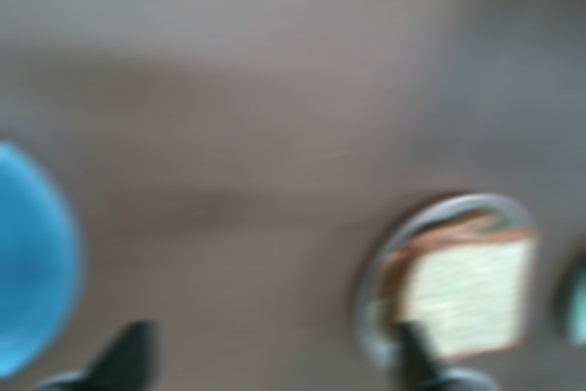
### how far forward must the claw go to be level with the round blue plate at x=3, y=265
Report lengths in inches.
Around 3.6 inches to go.

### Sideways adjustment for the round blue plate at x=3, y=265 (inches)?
My estimate is 7.0 inches left.

